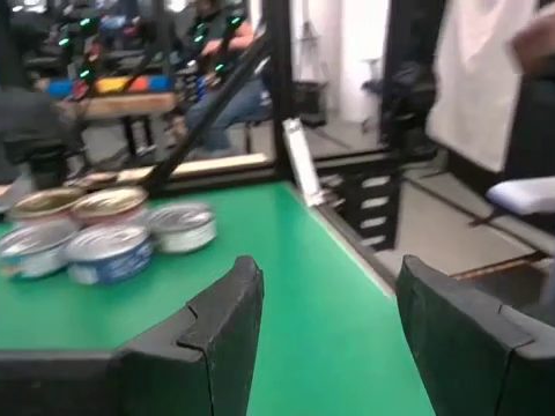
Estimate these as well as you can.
**Question:** Taking x as the pixel column, increasing rightward, which object would argmin over x return: the silver can at (29, 249) or the gold-lidded can at (113, 206)?
[A] the gold-lidded can [B] the silver can
**Answer:** B

**Question:** Turning the camera which way, left or right, would succeed in moving the silver can at (29, 249) toward the centre of the frame?
[A] right [B] left
**Answer:** B

